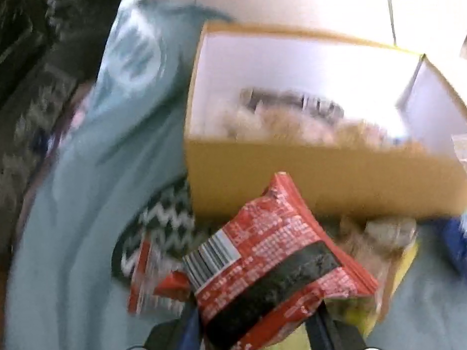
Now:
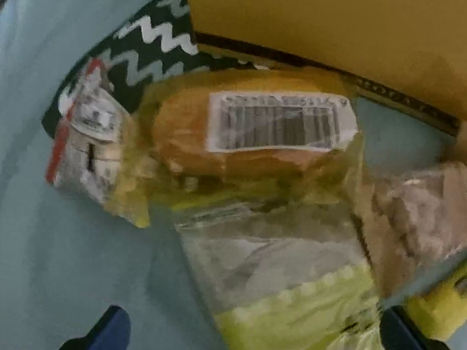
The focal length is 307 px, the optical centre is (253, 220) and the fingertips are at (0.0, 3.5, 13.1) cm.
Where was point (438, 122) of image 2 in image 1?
[330, 222]
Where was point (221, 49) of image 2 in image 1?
[209, 220]
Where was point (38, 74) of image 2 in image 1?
[91, 244]
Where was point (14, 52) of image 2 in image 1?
[61, 229]
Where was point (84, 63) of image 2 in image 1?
[126, 237]
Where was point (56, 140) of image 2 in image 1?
[132, 289]
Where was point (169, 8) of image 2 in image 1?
[169, 197]
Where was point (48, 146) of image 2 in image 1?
[122, 292]
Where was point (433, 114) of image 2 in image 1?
[327, 220]
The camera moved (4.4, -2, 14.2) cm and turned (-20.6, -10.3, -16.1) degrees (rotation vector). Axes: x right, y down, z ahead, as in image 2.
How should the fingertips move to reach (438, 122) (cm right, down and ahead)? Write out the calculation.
Same point in image 1: (330, 222)
Lens distortion: too large to triangulate
Depth: about 14.2 cm
Right of the camera: about 10.2 cm
Down from the camera: about -5.4 cm
From the fingertips = (right, down, depth) - fingertips = (10.2, -5.4, 14.2) - (0.0, 3.5, 13.1) = (10.2, -8.9, 1.1) cm
Between the fingers? no
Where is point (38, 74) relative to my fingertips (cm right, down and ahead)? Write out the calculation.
Same point in image 1: (91, 244)
Lens distortion: too large to triangulate
Depth: about 15.0 cm
Right of the camera: about -14.4 cm
Down from the camera: about -9.7 cm
From the fingertips = (right, down, depth) - fingertips = (-14.4, -9.7, 15.0) - (0.0, 3.5, 13.1) = (-14.4, -13.2, 1.9) cm
Between the fingers? no
